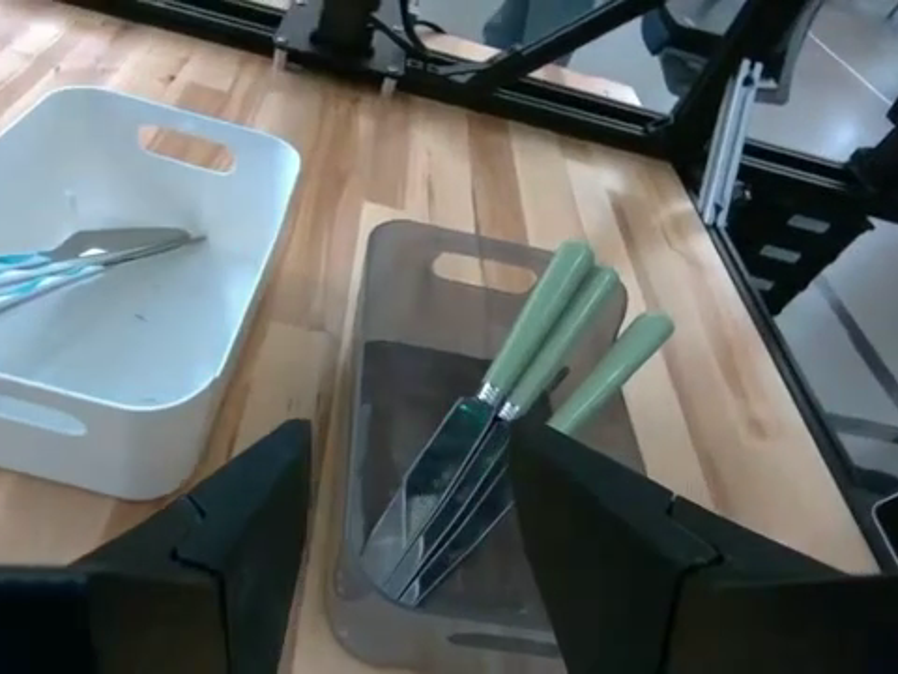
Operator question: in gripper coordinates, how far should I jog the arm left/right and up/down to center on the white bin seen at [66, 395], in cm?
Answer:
left: 10.9 cm; down: 3.0 cm
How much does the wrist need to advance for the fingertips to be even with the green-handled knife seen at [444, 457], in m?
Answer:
0.136 m
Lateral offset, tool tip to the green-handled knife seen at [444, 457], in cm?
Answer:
right: 2.5 cm
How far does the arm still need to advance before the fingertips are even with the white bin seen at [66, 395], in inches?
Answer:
3.4 in
